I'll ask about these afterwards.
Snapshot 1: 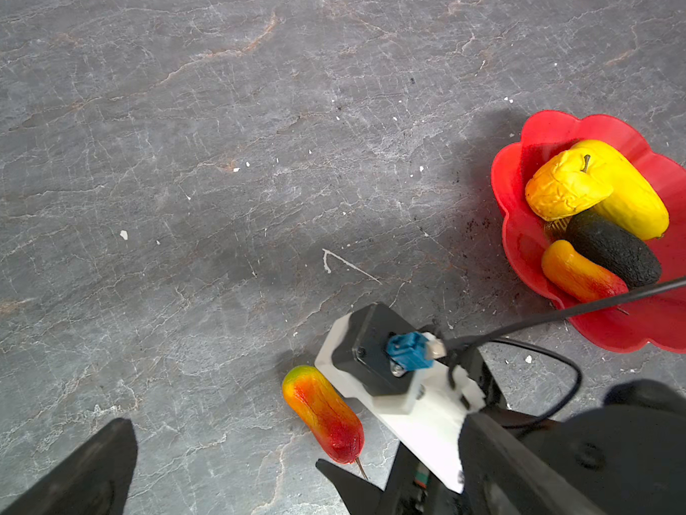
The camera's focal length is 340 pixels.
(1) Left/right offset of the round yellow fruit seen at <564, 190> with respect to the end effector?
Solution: 28.0 cm right
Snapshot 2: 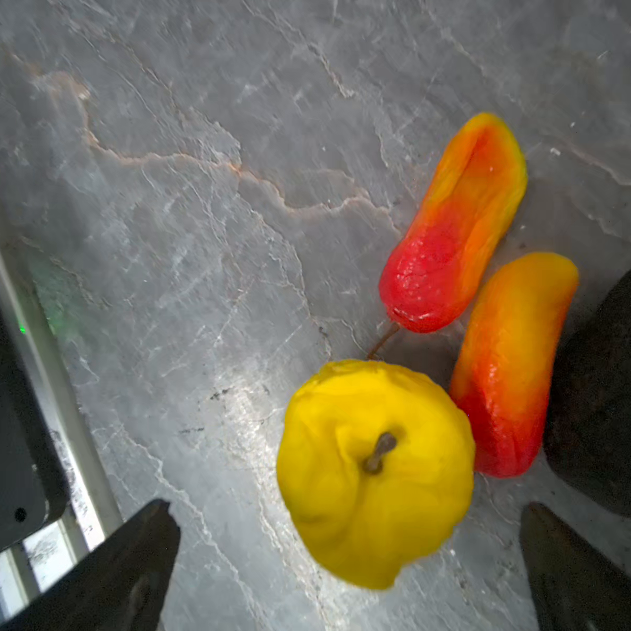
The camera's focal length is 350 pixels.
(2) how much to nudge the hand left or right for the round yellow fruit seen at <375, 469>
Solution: 0.7 cm right
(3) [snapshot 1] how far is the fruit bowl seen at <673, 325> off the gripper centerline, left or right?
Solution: 36.3 cm right
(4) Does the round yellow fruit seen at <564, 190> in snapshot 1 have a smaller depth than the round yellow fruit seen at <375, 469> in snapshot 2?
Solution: nope
